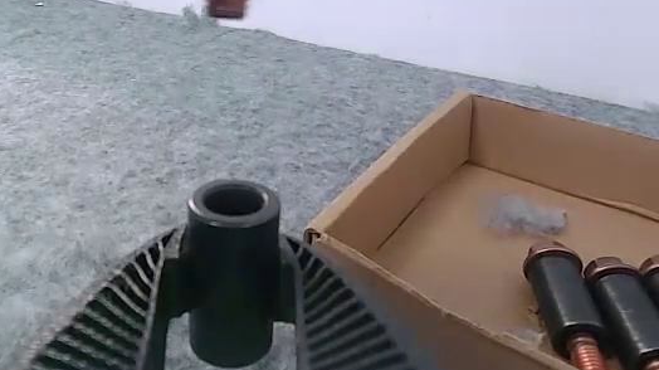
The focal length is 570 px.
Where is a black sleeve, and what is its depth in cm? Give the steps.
Location: (233, 292)
Endpoints: (230, 180), (230, 368)
Size in the image = 368 - 180 = 188 px
Real size ≈ 3.8 cm
Distance from the camera = focal length * real size / size in the image = 570 * 3.8 / 188 = 11.5 cm
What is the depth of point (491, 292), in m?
0.222
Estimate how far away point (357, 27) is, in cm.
46.7
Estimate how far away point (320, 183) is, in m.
0.290
